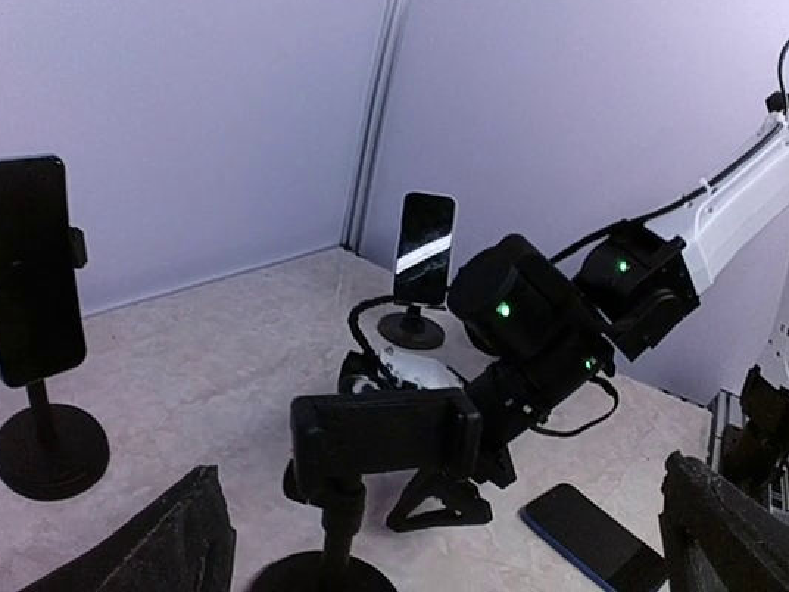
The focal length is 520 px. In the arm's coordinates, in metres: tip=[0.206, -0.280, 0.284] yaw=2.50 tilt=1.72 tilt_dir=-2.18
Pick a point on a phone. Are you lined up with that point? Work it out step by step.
Phone: pixel (570, 522)
Going straight down, the gripper lands: below the picture
Offset right in the picture ≈ 0.178 m
Offset up in the picture ≈ 0.249 m
Picture right, in the arm's axes = (cos(yaw), sin(yaw)) = (cos(2.50), sin(2.50)) = (-0.801, 0.598)
Picture up, in the arm's axes = (-sin(yaw), cos(yaw)) = (-0.598, -0.801)
Move = offset right * picture right + offset up * picture up = 0.178 * (-0.801, 0.598) + 0.249 * (-0.598, -0.801) = (-0.291, -0.093) m
Target = tip + move = (0.206, -0.280) + (-0.291, -0.093) = (-0.085, -0.373) m
Length of the move = sqrt((-0.291)^2 + (-0.093)^2) = 0.305 m
Lined up (within 0.02 m)? 0.305 >= 0.02, so no
